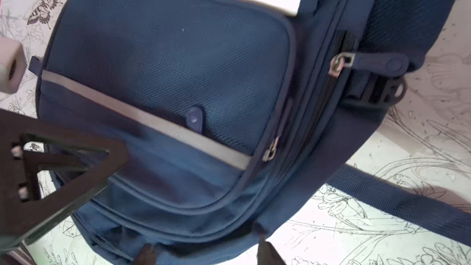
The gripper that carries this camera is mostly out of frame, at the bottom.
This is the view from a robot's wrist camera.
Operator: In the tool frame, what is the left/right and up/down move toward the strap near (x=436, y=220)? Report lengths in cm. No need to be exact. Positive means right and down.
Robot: (19, 5)
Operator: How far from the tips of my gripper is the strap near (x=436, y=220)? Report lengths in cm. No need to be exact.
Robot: 21
